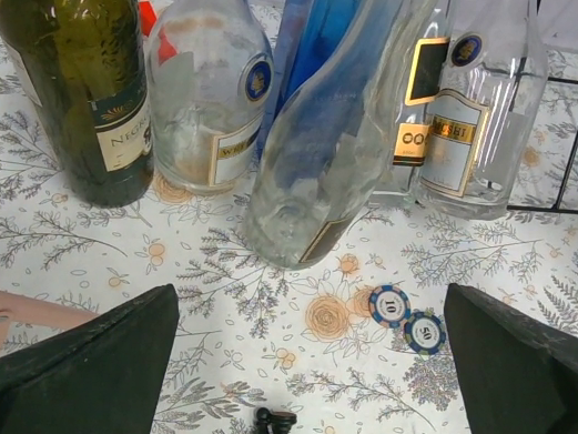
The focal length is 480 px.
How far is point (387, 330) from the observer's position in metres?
0.418

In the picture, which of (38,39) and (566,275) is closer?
(38,39)

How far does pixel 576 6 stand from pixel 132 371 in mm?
715

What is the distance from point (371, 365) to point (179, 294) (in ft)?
0.568

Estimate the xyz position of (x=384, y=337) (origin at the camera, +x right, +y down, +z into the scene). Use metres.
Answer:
(0.085, 0.108, 0.415)

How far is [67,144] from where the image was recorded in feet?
1.095

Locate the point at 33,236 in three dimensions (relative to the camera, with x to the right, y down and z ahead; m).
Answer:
(-0.206, 0.017, 0.398)

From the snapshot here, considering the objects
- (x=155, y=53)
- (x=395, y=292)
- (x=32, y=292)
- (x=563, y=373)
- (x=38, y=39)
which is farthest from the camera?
(x=395, y=292)

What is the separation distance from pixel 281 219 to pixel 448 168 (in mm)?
162

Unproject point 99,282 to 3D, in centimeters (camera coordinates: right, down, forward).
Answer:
(-15.2, 5.3, 39.1)

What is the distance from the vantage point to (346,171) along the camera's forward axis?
28.6cm

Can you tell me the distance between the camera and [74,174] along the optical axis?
0.370m

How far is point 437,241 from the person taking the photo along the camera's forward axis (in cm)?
47.0

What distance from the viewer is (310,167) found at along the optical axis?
30.3cm

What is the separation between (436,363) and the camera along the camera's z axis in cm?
41.4

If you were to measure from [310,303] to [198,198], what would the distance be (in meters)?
0.140

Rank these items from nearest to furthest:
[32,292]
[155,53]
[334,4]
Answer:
1. [334,4]
2. [155,53]
3. [32,292]

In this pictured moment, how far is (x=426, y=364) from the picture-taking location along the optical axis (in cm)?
41.1

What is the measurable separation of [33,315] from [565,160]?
0.568 metres

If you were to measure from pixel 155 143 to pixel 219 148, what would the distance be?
0.205 ft

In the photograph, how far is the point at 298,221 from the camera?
13.38 inches

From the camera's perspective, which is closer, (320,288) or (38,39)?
(38,39)

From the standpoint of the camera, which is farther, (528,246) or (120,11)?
(528,246)
